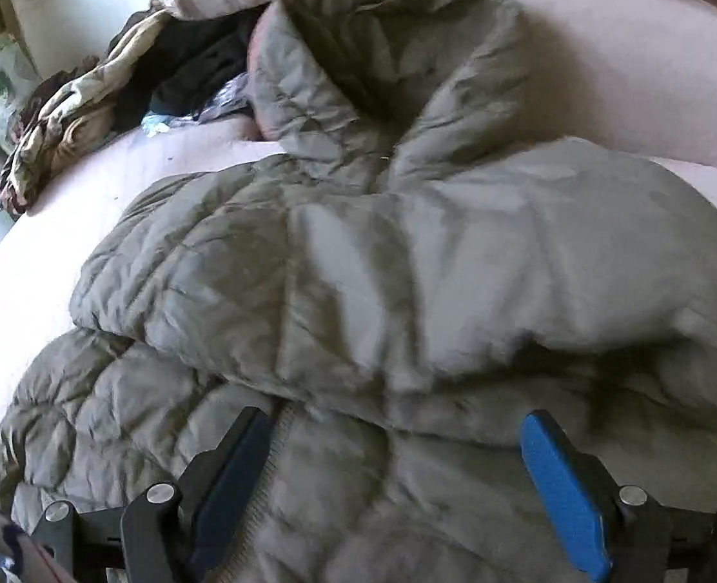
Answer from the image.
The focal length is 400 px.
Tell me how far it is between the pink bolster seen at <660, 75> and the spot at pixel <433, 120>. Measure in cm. 30.3 cm
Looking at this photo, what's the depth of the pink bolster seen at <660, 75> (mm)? 313 mm
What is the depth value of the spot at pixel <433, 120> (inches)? 13.1 in
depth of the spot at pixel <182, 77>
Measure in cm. 57.0 cm
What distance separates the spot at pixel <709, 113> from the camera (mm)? 305 mm
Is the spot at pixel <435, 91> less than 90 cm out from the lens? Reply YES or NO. YES
